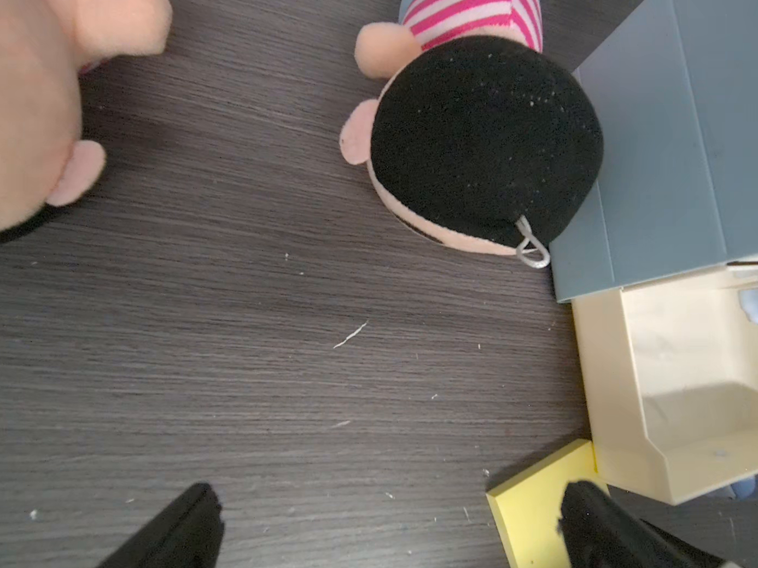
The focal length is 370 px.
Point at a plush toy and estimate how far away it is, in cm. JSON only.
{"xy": [475, 139], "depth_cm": 15.0}
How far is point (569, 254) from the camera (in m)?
0.24
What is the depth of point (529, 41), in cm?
19.8
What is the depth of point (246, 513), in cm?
18.3
